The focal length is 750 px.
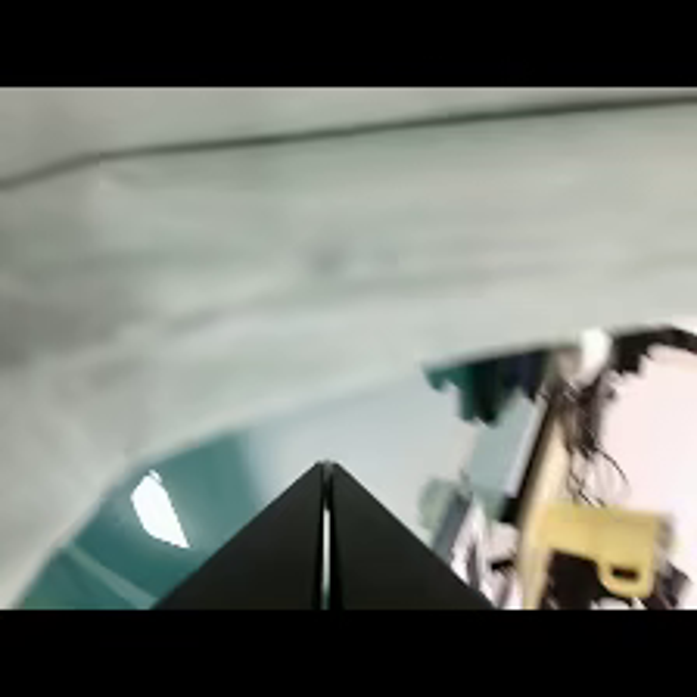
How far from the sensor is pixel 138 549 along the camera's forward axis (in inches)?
10.69

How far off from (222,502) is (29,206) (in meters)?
0.159

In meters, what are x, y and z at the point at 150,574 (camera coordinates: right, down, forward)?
(-0.065, 0.080, 0.280)

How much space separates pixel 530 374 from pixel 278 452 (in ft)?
1.207

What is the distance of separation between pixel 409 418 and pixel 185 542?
0.828ft

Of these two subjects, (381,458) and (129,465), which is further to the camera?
(381,458)

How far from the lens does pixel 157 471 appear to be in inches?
10.79

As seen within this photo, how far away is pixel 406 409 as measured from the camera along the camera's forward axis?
0.512 metres

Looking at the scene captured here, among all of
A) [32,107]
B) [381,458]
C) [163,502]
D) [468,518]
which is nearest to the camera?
[32,107]

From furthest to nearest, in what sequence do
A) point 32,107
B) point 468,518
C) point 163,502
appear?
1. point 468,518
2. point 163,502
3. point 32,107

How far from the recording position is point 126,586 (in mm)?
268

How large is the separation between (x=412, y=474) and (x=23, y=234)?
0.391 metres

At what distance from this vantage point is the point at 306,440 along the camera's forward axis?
14.93 inches

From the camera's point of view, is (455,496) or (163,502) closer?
(163,502)

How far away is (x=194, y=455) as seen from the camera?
0.965 ft

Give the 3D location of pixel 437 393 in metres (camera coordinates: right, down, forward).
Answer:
(0.086, 0.025, 0.570)

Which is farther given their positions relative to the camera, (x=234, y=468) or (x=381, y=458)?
(x=381, y=458)

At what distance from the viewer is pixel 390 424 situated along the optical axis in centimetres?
48.8

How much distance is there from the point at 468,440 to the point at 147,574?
1.443ft

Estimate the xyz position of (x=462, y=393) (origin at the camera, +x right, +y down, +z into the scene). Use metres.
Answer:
(0.116, 0.027, 0.632)

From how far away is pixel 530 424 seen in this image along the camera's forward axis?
3.042 ft

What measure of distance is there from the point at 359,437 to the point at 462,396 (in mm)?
214

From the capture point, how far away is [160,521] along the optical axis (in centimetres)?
28.0
